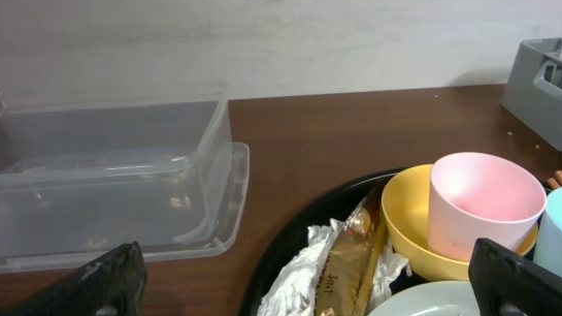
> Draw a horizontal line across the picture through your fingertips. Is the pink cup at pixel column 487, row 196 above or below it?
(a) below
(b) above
b
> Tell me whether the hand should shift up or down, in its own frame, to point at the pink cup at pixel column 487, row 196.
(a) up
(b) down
b
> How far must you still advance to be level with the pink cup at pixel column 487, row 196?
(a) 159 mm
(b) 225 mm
a
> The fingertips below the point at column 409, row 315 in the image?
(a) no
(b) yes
a
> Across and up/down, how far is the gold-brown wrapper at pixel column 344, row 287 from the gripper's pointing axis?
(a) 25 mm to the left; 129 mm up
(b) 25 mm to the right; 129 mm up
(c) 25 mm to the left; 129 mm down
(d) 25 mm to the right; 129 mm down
d
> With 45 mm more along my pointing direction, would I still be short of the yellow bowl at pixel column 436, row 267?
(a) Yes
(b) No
a
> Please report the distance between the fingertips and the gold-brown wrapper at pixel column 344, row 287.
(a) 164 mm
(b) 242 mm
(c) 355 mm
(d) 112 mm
a
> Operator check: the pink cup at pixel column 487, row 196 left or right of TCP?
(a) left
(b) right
b
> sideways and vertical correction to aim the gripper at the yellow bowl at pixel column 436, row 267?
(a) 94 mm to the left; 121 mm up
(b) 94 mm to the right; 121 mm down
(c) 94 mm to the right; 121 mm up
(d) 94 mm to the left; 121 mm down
b
